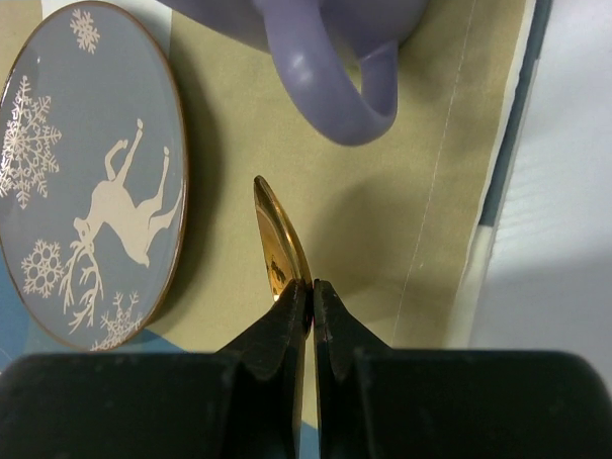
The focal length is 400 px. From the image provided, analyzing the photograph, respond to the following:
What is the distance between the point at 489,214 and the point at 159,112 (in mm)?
174

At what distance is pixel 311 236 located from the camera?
0.599 ft

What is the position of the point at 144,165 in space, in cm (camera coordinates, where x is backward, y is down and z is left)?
(-23.1, -3.7, 9.4)

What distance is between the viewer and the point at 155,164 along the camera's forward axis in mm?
224

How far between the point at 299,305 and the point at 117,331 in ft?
0.547

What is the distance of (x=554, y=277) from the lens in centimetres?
13.5

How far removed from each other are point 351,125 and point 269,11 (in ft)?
0.103

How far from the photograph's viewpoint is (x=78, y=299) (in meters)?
0.265

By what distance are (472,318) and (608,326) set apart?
4.2cm

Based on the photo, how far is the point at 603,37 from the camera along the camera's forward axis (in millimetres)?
127

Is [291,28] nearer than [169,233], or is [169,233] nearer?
[291,28]

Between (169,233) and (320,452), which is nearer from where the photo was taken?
(320,452)

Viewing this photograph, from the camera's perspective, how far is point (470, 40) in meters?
0.144

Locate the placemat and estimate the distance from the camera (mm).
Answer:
(425, 203), 156 mm

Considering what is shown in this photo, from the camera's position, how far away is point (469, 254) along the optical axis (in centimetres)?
14.8

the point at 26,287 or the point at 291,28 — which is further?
the point at 26,287

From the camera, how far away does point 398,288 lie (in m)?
0.163

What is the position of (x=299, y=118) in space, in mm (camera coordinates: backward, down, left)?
(-183, -51, 3)

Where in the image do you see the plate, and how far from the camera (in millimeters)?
(89, 182), 262 millimeters
